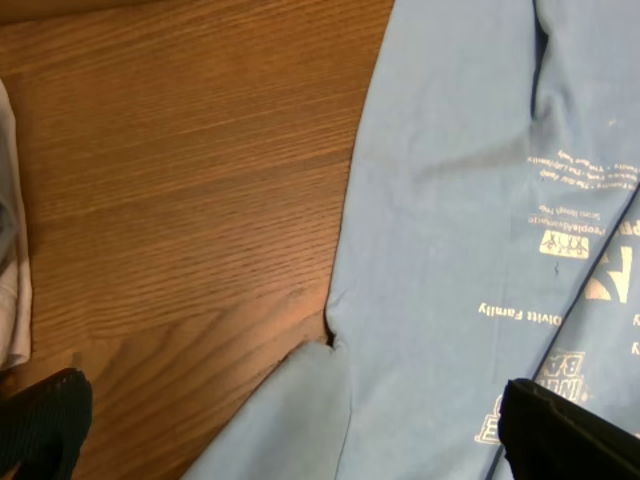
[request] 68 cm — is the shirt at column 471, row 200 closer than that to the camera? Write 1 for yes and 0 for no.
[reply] 1
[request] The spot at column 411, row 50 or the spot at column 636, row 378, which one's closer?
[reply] The spot at column 636, row 378
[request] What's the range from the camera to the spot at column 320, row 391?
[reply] 28.0 cm
